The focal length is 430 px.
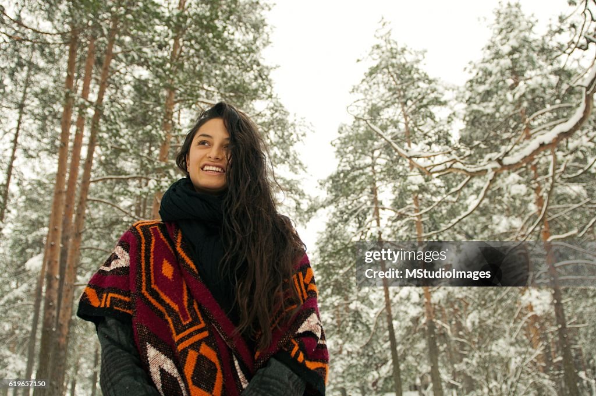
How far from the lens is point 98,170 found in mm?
13578

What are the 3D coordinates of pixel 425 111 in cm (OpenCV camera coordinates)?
(400, -272, 1340)

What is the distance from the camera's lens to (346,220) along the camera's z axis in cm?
1465

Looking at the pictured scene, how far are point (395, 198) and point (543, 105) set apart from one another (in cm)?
485

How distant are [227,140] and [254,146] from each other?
0.36 ft

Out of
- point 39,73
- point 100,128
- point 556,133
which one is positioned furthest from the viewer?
point 39,73

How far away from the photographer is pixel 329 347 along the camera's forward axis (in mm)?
16672

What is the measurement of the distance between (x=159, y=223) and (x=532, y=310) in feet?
43.1

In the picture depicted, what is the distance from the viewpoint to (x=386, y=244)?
12602 millimetres

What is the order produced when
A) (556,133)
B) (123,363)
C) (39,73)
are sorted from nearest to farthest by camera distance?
1. (123,363)
2. (556,133)
3. (39,73)

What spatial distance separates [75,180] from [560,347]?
1187 centimetres

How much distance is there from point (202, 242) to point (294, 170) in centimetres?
1073

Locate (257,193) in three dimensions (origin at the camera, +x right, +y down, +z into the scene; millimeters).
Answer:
(-159, -19, 1678)

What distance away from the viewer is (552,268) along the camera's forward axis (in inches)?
415

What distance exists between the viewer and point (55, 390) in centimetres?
741

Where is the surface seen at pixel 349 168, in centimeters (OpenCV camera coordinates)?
(180, -103, 1488)

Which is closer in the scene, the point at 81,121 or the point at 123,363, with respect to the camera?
the point at 123,363

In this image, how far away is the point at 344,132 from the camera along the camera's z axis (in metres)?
15.0

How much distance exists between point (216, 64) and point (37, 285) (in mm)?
13107

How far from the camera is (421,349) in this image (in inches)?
810

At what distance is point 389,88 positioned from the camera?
45.7ft
